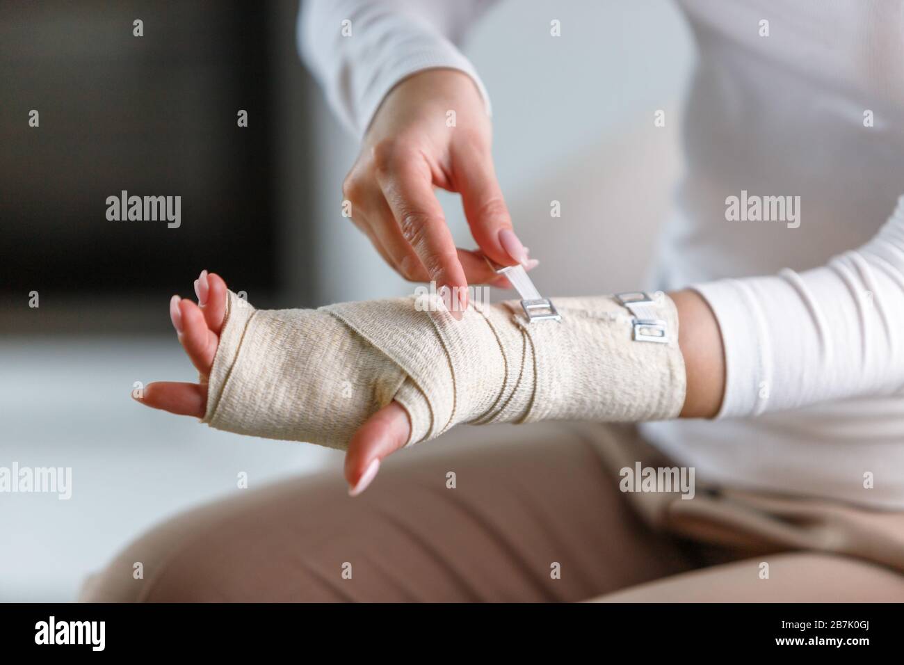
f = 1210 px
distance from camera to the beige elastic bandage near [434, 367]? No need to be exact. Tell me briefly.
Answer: Roughly 536mm.
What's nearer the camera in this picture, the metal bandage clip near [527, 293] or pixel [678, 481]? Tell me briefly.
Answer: That's the metal bandage clip near [527, 293].
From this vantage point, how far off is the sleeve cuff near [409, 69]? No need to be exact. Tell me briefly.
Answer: It's roughly 677mm from the lens.
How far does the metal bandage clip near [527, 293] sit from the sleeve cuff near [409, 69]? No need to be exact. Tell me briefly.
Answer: About 159mm apart.
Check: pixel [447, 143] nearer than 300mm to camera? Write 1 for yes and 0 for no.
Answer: 0
